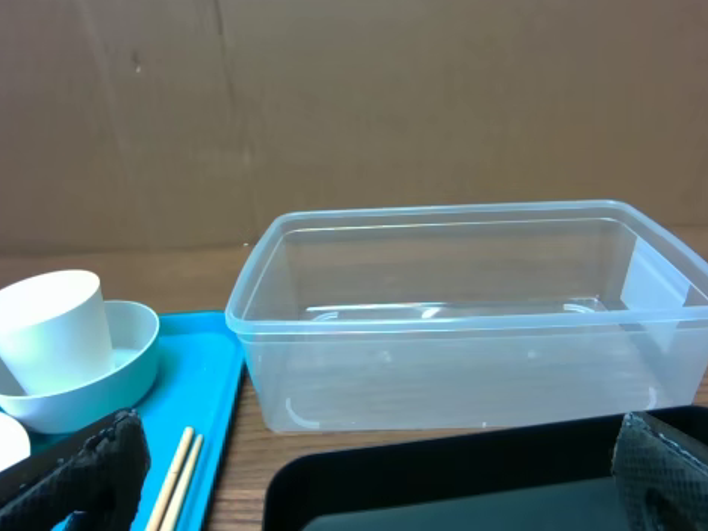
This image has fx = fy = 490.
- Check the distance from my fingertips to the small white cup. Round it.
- 35 centimeters.
